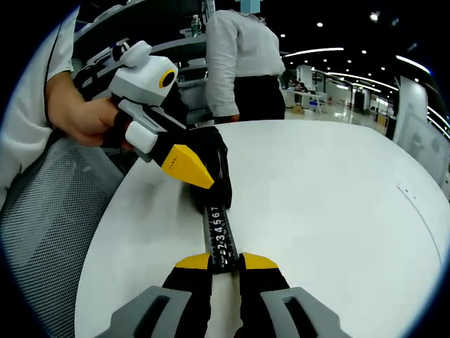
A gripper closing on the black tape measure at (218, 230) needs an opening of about 0.02 m.
